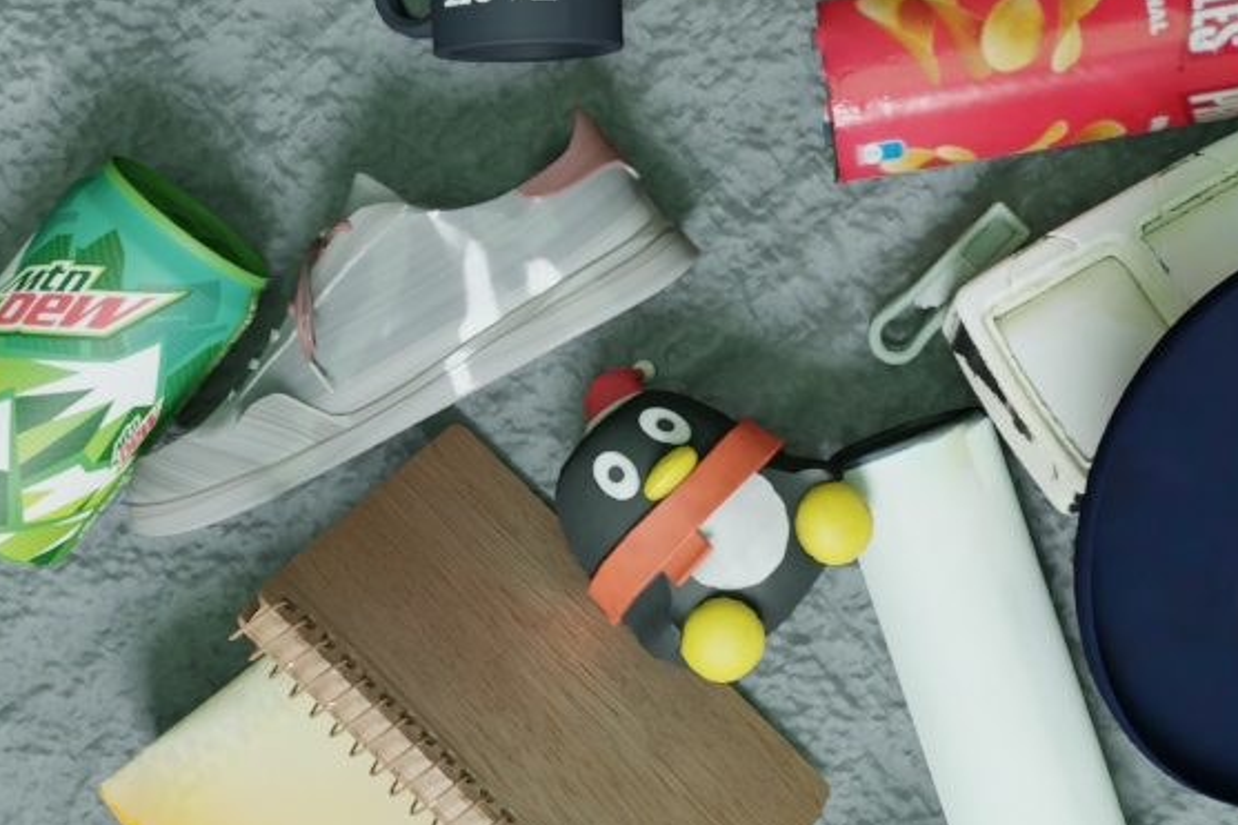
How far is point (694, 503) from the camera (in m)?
0.719
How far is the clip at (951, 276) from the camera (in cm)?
78.4
